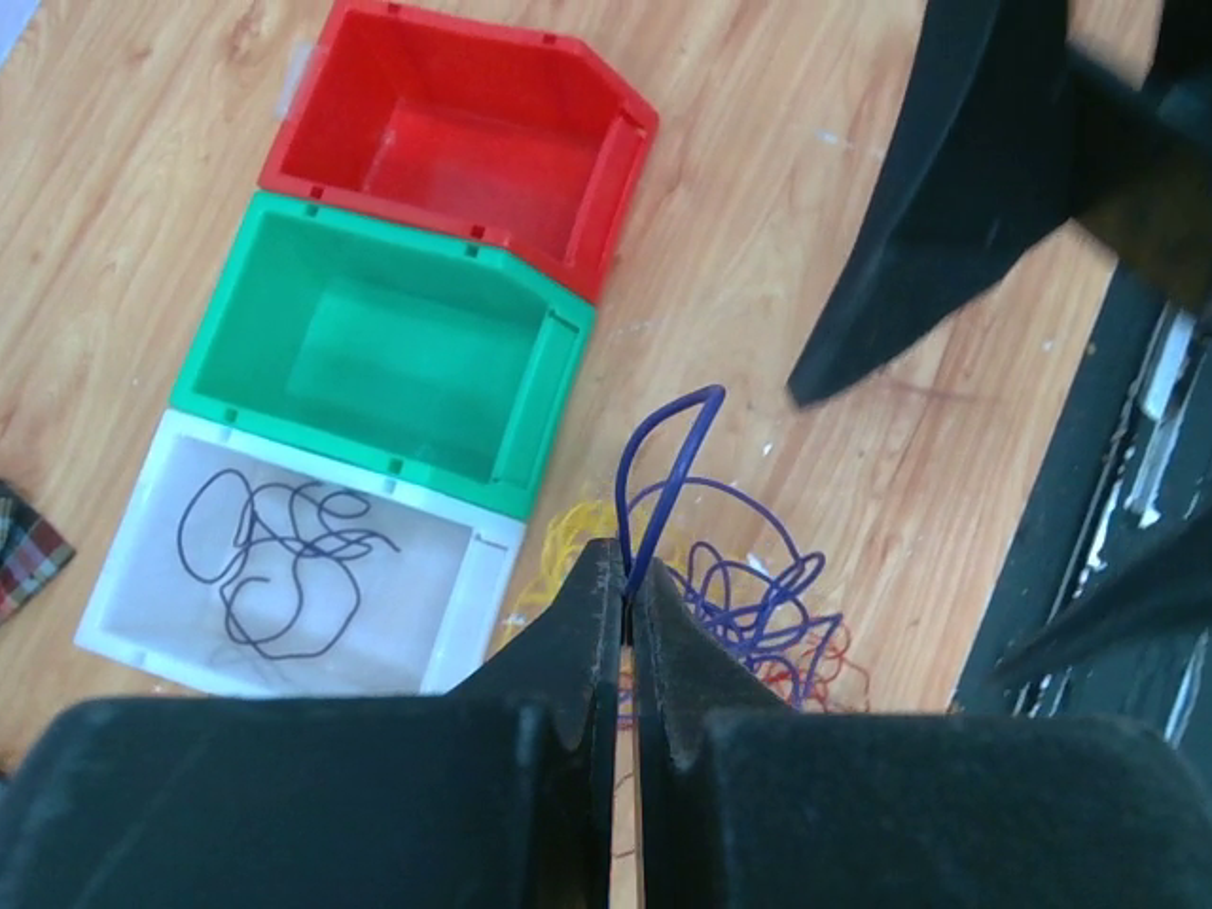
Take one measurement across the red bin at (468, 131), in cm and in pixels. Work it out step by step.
Actual span ≈ 18.2 cm
Edge pixels: (306, 74), (632, 188)
Span in pixels = √((632 - 306)² + (188 - 74)²) = 345 px
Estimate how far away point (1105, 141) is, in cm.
16.3
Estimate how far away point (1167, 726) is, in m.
0.406
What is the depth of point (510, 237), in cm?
40.2
